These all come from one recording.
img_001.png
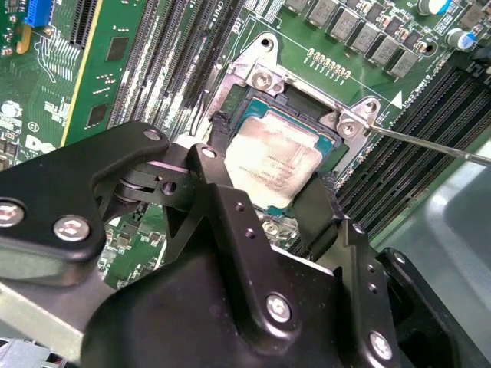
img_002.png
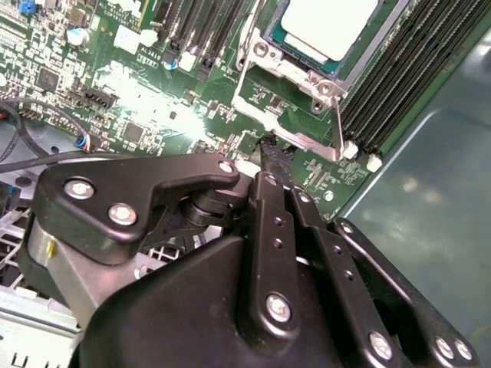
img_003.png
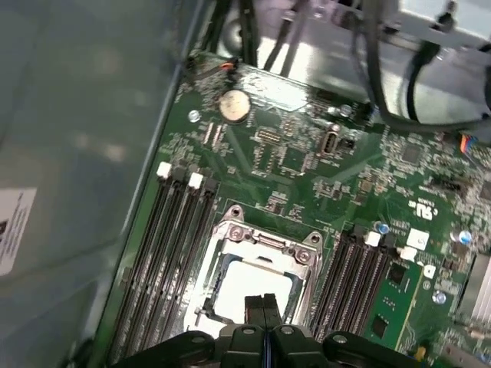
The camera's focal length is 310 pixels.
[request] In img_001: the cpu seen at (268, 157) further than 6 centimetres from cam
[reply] yep
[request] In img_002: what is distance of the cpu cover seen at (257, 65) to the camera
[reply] 19 centimetres, roughly.
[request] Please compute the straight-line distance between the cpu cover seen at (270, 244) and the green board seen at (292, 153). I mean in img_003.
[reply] They're about 6 centimetres apart.
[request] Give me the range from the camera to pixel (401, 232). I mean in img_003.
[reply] It's about 20 centimetres away.
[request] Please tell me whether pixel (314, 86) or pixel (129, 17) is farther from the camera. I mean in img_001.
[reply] Pixel (314, 86) is the farther one.
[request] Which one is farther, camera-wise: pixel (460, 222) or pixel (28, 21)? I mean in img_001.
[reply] Pixel (460, 222), it's more distant.
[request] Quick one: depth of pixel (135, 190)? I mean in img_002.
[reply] Somewhere near 8 centimetres.
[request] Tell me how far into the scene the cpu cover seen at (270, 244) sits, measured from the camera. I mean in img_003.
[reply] Roughly 20 centimetres from the viewpoint.
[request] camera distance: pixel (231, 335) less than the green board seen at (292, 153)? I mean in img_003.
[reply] yep
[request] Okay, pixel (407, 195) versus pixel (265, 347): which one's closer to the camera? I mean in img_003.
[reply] Pretty sure it's pixel (265, 347).
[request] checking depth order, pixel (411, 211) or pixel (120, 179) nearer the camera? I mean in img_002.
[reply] Pixel (120, 179) is closer to the camera.
